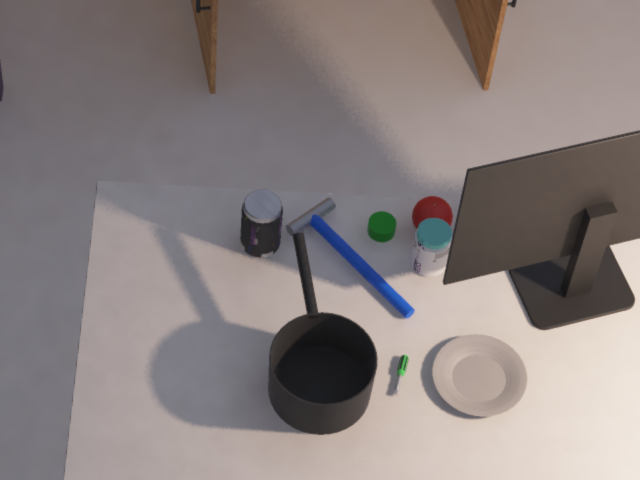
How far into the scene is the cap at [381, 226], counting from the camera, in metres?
3.65 m from the camera.

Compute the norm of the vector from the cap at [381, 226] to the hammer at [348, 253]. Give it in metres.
The distance is about 0.09 m.

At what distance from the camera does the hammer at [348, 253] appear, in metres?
3.61 m from the camera.

